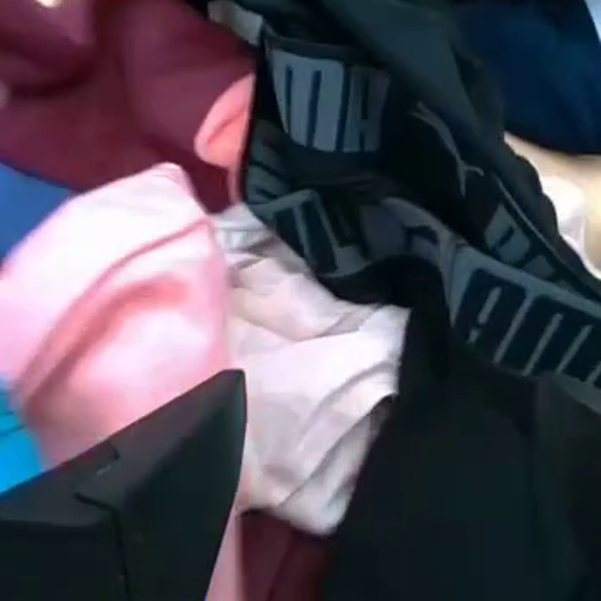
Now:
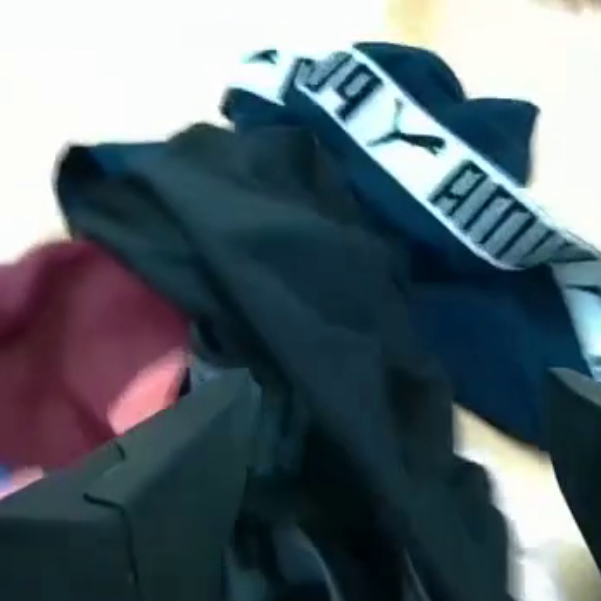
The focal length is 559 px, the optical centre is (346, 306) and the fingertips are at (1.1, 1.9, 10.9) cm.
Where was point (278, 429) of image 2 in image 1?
[360, 113]
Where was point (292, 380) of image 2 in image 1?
[379, 55]
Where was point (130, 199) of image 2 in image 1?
out of view
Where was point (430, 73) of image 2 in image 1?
out of view
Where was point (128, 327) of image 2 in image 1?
[192, 58]
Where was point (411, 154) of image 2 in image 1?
out of view
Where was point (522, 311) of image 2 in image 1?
[550, 23]
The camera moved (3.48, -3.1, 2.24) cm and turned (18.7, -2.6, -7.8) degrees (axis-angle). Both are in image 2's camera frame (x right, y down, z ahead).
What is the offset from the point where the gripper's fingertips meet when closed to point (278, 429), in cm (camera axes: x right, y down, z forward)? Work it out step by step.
In image 1: (360, 113)
Lens distortion: small
Corrected for the turn = (360, 113) rotated by (-18.7, 2.6, 7.8) degrees = (397, 307)
Shift in y = 307 - 429 = -122 px
Pixels from centre = 307 - 306 = 1 px
Depth = (focal length * move down - pixels from centre * move ahead) / shift = (559 * (-3.1) - 1 * 2.24) / (-122) = (-1732.9 - 2.24) / (-122) = -1735.14 / (-122) = 14.2 cm
Right of the camera = (x - centre x) * depth / focal length = (278 - 346) * 14.2 / 559 = -1.7 cm
Down from the camera = (y - centre y) * depth / focal length = (429 - 306) * 14.2 / 559 = 3.1 cm
Offset = (right, down, depth) - fingertips = (-1.7, 3.1, 14.2) - (1.1, 1.9, 10.9) = (-2.8, 1.2, 3.3) cm
If I closed now, would that point be between the fingertips? no
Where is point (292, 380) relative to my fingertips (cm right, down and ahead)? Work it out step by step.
In image 1: (379, 55)
Lens distortion: small
Corrected for the turn = (379, 55) rotated by (-18.7, 2.6, 7.8) degrees = (420, 259)
Shift in x = 420 - 292 = 128 px
Pixels from centre = 420 - 346 = 74 px
Depth = (focal length * move right - pixels from centre * move ahead) / shift = (559 * 3.48 - 74 * 2.24) / 128 = (1945.32 - 165.76) / 128 = 1779.56 / 128 = 13.9 cm
Right of the camera = (x - centre x) * depth / focal length = (292 - 346) * 13.9 / 559 = -1.3 cm
Down from the camera = (y - centre y) * depth / focal length = (380 - 306) * 13.9 / 559 = 1.8 cm
Offset = (right, down, depth) - fingertips = (-1.3, 1.8, 13.9) - (1.1, 1.9, 10.9) = (-2.4, -0.1, 3.0) cm
If I closed now, would that point be between the fingertips? no
